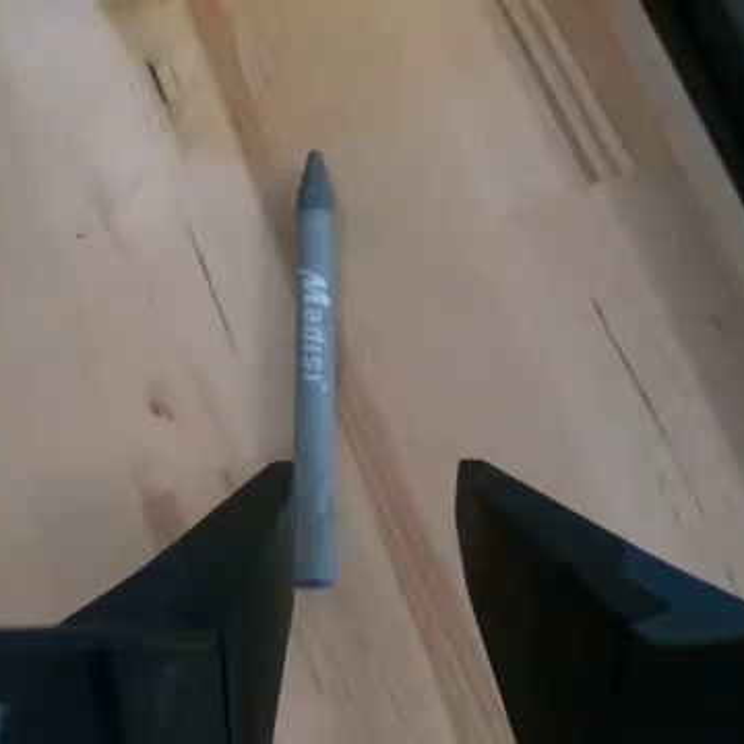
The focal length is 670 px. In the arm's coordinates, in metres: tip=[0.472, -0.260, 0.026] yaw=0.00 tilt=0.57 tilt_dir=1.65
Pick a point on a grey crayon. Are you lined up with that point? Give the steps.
Grey crayon: pixel (313, 360)
Where the gripper would land: (380, 491)
Offset right in the picture ≈ -0.013 m
Offset up in the picture ≈ 0.026 m
Picture right, in the arm's axes = (cos(yaw), sin(yaw)) = (cos(0.00), sin(0.00)) = (1.000, 0.000)
Picture up, in the arm's axes = (-sin(yaw), cos(yaw)) = (0.000, 1.000)
Move = offset right × picture right + offset up × picture up = -0.013 × (1.000, 0.000) + 0.026 × (0.000, 1.000) = (-0.013, 0.026) m
Target = tip + move = (0.472, -0.260) + (-0.013, 0.026) = (0.459, -0.234) m
Length of the move = √((-0.013)² + 0.026²) = 0.029 m
Lined up (within 0.02 m)? 0.029 ≥ 0.02, so no
